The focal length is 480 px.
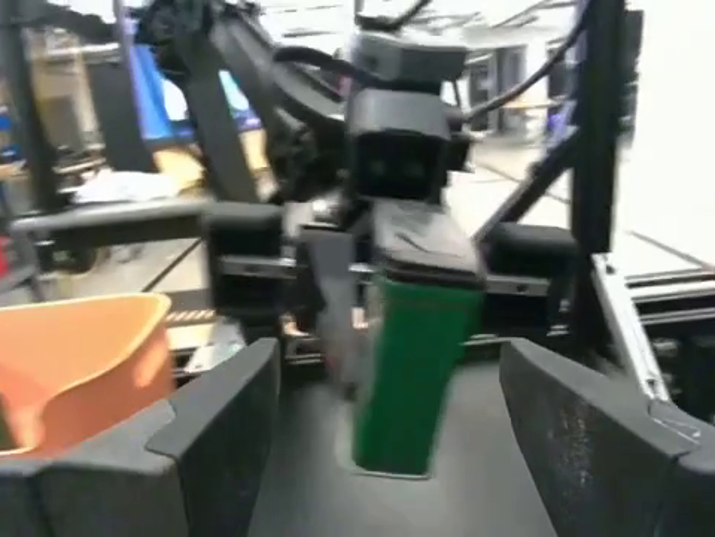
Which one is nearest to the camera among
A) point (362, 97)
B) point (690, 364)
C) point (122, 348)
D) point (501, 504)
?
point (362, 97)

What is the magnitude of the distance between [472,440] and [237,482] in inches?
14.36

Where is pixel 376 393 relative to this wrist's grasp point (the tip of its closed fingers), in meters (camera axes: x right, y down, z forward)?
(-0.002, 0.020, 0.046)

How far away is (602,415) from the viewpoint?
0.235 ft

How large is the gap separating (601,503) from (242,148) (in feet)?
1.59

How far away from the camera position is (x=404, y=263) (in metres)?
0.14

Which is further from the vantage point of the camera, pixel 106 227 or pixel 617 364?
pixel 106 227

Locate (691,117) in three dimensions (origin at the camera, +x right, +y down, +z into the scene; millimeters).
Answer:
(2412, -1092, 3507)

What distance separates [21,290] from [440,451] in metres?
3.50

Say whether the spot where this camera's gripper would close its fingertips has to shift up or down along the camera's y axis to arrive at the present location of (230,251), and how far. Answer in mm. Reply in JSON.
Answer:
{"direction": "up", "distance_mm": 29}

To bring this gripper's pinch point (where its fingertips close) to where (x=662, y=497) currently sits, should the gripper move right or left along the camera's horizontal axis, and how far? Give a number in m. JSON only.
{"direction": "right", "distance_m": 0.030}

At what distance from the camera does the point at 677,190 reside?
3.67 metres

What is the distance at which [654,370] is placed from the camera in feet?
1.49

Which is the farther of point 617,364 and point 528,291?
point 617,364

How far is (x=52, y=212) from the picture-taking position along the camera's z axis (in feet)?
2.97

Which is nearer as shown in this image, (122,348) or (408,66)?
(408,66)

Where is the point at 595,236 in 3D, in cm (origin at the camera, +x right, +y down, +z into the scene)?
(24.6, -3.3, 50.3)

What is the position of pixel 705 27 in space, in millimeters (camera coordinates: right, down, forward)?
(2379, -1647, 3333)

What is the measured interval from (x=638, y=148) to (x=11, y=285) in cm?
444.6

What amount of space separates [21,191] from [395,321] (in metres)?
3.69

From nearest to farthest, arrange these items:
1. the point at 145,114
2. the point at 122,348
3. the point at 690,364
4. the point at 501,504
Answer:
the point at 501,504 < the point at 122,348 < the point at 690,364 < the point at 145,114

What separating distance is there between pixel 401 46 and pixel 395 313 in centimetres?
15.9

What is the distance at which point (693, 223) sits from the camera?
3.45m

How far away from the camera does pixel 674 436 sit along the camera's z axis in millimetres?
63

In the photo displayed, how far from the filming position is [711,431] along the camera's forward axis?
0.07 m

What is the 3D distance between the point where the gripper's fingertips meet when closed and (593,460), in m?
0.05

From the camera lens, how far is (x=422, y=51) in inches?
9.50
